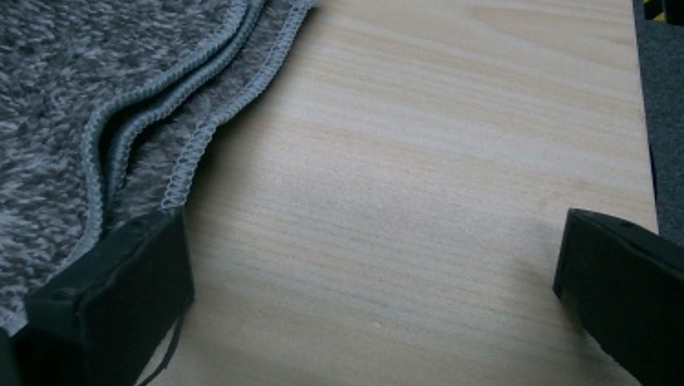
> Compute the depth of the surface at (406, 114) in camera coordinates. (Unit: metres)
It's 0.124 m away.
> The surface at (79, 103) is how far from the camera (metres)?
Depth: 0.104 m.
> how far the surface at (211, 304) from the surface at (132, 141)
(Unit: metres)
0.046 m
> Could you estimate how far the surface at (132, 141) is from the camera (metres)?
Maybe 0.099 m.
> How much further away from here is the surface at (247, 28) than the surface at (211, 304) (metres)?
Around 0.029 m, I think.
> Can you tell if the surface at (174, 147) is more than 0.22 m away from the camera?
nope
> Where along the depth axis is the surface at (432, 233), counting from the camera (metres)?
0.106 m, roughly.
